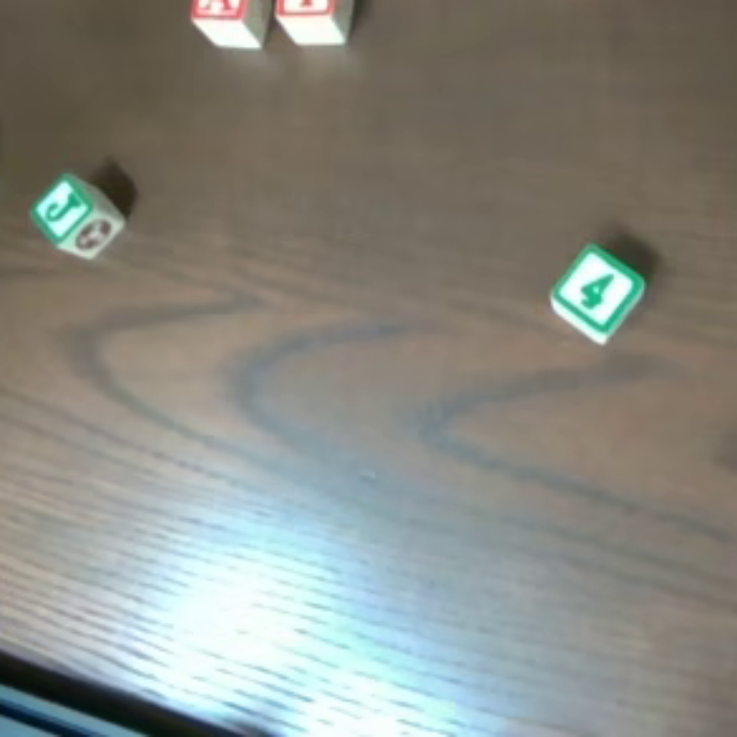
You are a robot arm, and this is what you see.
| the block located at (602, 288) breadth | 3 centimeters. |
